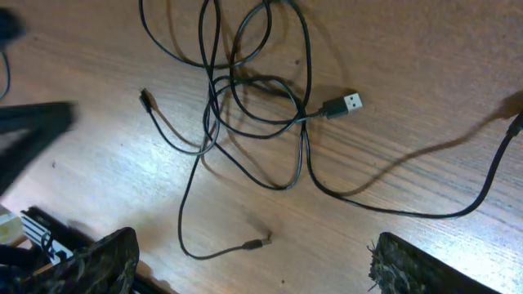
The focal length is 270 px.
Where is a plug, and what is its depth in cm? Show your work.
Pixel: (338, 106)
Edges: (320, 112), (361, 100)
Size in pixels = √((361 - 320)² + (112 - 100)²) = 43 px
Actual size ≈ 3.4 cm
Depth = focal length × actual size / size in pixels = 270 × 3.4 / 43 = 21.3 cm
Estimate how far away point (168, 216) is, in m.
0.364
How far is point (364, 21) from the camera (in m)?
0.203
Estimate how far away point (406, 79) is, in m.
0.203
